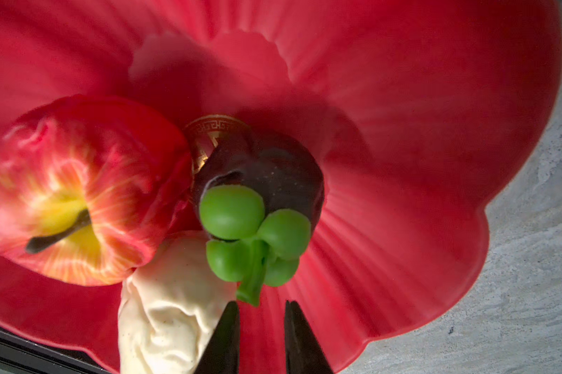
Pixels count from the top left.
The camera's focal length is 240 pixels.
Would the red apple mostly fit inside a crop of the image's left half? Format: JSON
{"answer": "yes"}
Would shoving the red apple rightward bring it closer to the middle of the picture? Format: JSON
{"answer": "yes"}
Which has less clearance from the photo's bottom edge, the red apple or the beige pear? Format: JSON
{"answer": "the beige pear"}
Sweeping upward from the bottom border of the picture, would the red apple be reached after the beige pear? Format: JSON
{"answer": "yes"}
